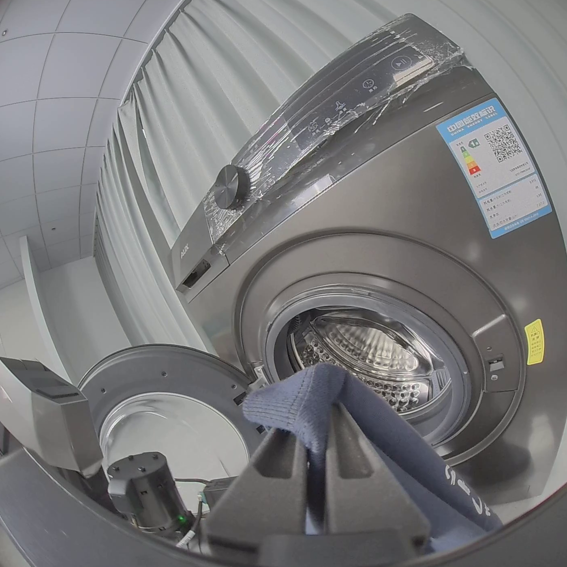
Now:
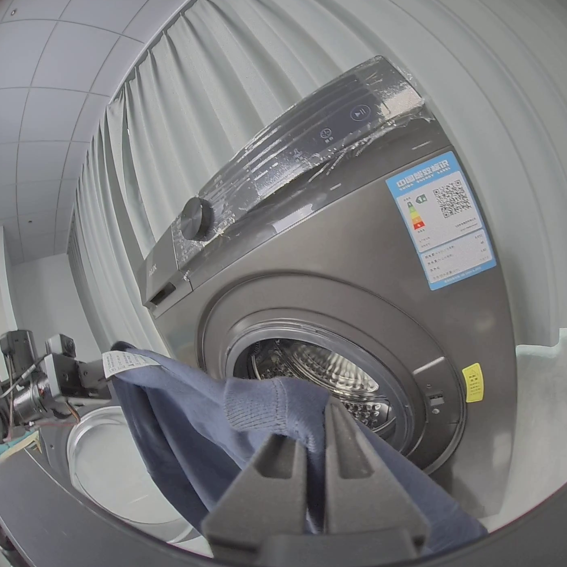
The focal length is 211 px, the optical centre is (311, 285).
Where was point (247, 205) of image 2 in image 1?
[288, 164]
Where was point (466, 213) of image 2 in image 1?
[518, 158]
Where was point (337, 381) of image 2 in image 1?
[374, 362]
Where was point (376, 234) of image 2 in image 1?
[431, 181]
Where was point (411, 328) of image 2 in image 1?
[472, 282]
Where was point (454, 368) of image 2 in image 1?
[516, 326]
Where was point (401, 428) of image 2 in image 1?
[457, 398]
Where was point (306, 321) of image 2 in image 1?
[356, 285]
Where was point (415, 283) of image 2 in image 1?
[474, 231]
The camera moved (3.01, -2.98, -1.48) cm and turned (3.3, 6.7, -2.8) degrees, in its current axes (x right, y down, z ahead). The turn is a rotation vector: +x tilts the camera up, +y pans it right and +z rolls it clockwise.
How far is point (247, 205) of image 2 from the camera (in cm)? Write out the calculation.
Match in image 1: (288, 164)
Lens distortion: too large to triangulate
Estimated depth ≈ 23.1 cm
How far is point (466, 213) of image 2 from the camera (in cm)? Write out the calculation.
Match in image 1: (518, 158)
Lens distortion: too large to triangulate
Estimated depth ≈ 15.8 cm
